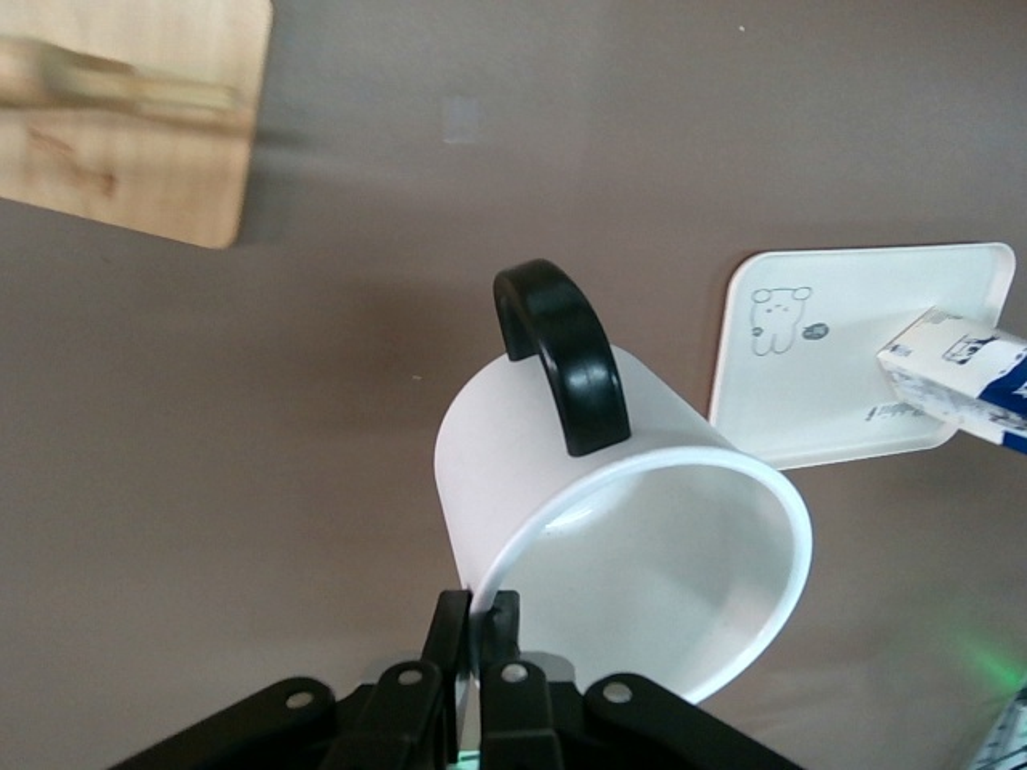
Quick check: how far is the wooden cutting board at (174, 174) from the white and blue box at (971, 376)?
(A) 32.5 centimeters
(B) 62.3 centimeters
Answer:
B
